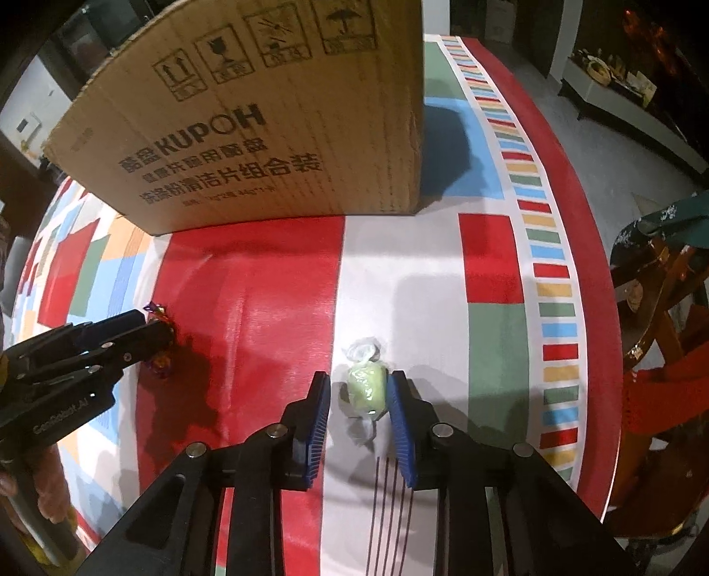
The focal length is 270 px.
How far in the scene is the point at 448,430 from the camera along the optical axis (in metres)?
0.077

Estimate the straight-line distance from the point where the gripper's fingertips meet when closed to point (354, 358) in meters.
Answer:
0.013

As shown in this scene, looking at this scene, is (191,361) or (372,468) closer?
(372,468)

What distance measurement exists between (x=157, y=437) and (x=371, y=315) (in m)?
0.178

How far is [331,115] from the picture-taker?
8.8 centimetres

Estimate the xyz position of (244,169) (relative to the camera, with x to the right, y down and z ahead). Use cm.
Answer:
(-5.9, -7.1, 12.1)

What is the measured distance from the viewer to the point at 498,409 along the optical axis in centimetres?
12.1

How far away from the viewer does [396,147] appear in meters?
0.104

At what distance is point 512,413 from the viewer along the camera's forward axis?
0.119 meters

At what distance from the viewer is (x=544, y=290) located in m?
0.134

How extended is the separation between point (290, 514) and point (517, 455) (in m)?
0.125

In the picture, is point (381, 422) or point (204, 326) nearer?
point (381, 422)

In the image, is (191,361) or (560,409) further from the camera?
(191,361)

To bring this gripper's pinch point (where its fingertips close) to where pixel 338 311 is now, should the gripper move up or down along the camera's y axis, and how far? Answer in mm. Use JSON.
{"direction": "up", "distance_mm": 33}

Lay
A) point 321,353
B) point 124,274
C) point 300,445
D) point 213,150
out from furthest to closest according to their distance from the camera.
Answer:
point 124,274, point 321,353, point 213,150, point 300,445

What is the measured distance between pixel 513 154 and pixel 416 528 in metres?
0.262

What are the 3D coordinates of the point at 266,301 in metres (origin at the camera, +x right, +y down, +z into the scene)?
(-0.055, -0.002, 0.158)

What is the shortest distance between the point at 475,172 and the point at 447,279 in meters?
0.089

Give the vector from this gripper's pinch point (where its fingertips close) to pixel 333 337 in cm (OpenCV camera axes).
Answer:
(-1.5, -1.9, 1.6)

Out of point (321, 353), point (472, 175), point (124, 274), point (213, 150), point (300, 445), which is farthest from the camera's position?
point (124, 274)

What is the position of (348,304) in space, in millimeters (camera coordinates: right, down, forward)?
(-6, 0, 150)

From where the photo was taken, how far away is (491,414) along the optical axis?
0.396ft

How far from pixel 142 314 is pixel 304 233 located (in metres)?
0.136

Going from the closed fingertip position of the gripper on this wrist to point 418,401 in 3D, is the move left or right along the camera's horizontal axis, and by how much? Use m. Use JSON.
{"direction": "right", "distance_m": 0.022}

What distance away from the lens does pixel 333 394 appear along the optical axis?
0.136 metres

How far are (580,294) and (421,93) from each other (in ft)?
0.477

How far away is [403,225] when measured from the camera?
0.160m
